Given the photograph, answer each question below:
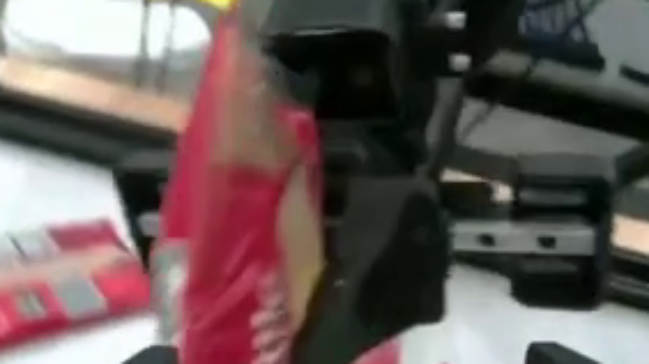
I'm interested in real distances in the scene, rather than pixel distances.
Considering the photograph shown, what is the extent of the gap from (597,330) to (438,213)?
1.240ft

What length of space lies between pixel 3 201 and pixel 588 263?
17.70 inches

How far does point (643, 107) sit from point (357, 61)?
735 mm

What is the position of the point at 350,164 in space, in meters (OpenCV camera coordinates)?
(0.009, -0.005, 0.261)

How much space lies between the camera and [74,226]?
52.9 centimetres

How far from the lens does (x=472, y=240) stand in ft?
0.847

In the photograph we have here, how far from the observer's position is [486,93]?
910 millimetres

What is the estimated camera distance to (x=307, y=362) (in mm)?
212

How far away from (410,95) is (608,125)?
70.7cm

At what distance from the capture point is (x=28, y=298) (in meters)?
0.451

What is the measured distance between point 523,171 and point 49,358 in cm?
31.1

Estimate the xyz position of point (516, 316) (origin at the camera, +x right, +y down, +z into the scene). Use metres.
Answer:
(0.143, 0.101, 0.559)

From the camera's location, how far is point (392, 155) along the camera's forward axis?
0.269 meters

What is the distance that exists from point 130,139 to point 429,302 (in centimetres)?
46.3

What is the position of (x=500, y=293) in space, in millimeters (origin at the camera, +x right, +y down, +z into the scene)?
(136, 88, 583)

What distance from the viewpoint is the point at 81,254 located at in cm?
50.0

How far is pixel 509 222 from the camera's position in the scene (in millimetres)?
255

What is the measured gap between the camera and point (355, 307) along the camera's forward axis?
233mm
